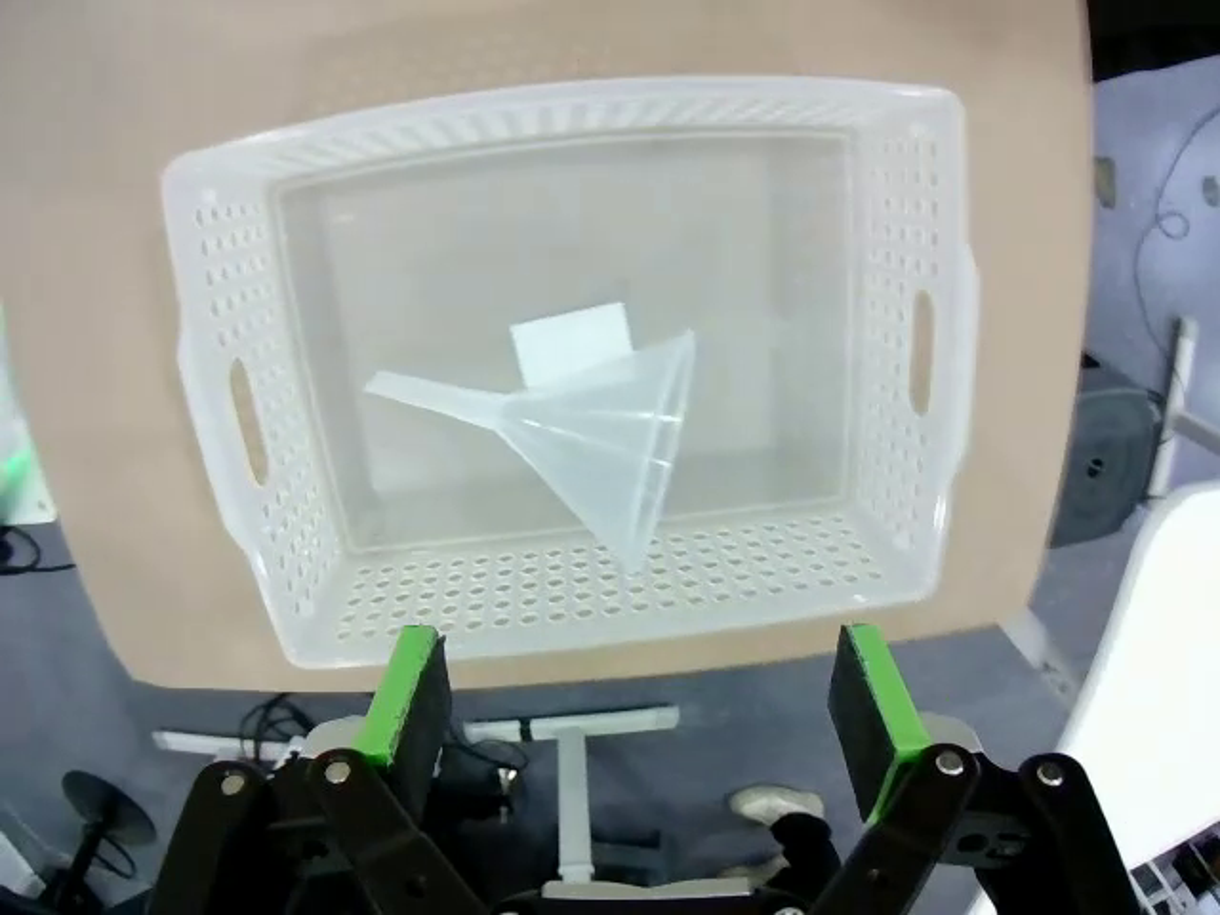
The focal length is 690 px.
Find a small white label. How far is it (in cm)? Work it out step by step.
Position in the image: (574, 344)
Opposite edges: (518, 357), (629, 330)
Apparent span = √((629 − 518)² + (357 − 330)²) = 114 px
True span ≈ 5.0 cm
Depth = focal length × true span / apparent span = 690 × 5.0 / 114 = 30.3 cm
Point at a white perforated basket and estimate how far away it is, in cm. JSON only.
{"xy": [896, 344], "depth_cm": 27.8}
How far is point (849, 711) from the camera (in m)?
0.121
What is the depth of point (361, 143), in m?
0.217
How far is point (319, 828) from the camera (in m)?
0.084
